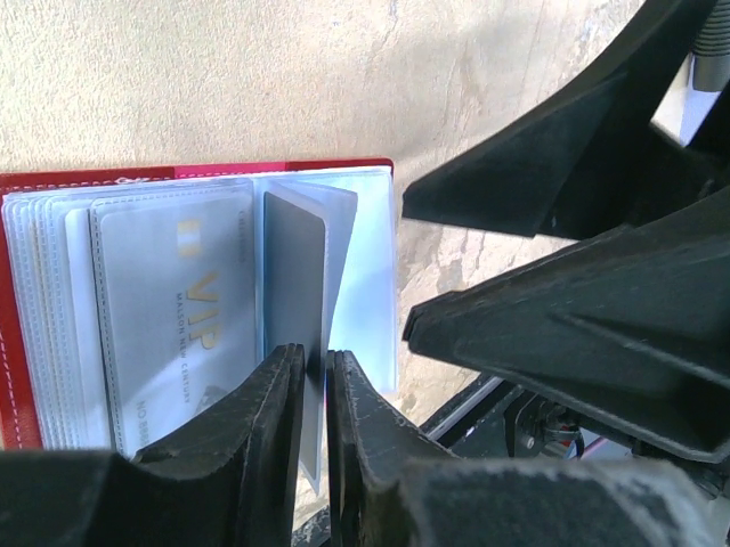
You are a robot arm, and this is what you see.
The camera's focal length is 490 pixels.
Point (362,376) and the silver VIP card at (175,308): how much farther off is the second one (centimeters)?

3.5

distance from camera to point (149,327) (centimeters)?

14.6

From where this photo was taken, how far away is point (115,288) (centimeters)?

13.6

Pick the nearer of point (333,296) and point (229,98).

point (333,296)

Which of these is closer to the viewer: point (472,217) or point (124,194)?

point (124,194)

